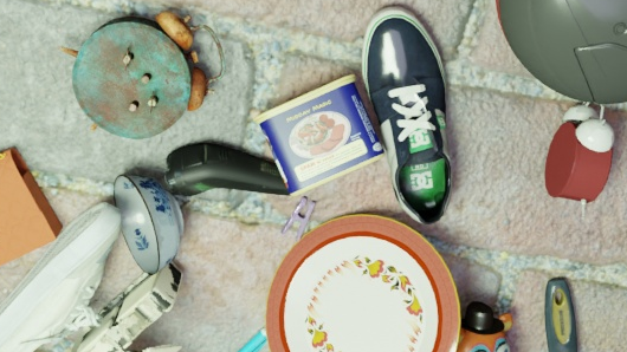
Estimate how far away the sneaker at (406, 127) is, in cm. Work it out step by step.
Opposite edges: (398, 5), (420, 222)
Physical size across the view ≈ 23.1 cm
Apparent size = √((420 − 398)² + (222 − 5)²) = 218 px
Focal length ≈ 1090 px
Distance = focal length × physical size ÷ apparent size = 1090 × 23.1 ÷ 218 = 115.5 cm
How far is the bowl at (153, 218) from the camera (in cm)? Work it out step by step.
Opposite edges: (130, 175), (153, 274)
Physical size across the view ≈ 10.9 cm
Apparent size = √((153 − 130)² + (274 − 175)²) = 102 px
Distance = focal length × physical size ÷ apparent size = 1090 × 10.9 ÷ 102 = 116.5 cm
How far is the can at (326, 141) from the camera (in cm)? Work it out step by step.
Opposite edges: (273, 157), (369, 113)
Physical size across the view ≈ 11.1 cm
Apparent size = √((369 − 273)² + (157 − 113)²) = 106 px
Distance = focal length × physical size ÷ apparent size = 1090 × 11.1 ÷ 106 = 114.1 cm
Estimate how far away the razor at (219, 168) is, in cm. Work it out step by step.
Opposite edges: (165, 173), (279, 171)
Physical size across the view ≈ 12.4 cm
Apparent size = √((279 − 165)² + (173 − 171)²) = 114 px
Distance = focal length × physical size ÷ apparent size = 1090 × 12.4 ÷ 114 = 118.6 cm
